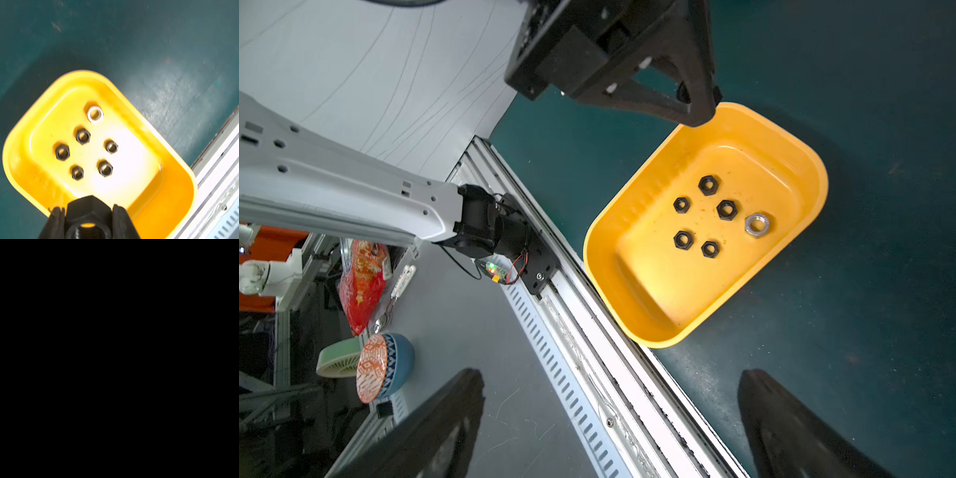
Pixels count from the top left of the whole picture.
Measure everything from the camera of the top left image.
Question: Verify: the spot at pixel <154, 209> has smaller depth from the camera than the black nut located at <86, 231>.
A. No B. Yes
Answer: A.

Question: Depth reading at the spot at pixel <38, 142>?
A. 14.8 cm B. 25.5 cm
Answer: B.

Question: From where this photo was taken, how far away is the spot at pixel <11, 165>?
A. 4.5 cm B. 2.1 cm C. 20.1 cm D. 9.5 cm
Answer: C.

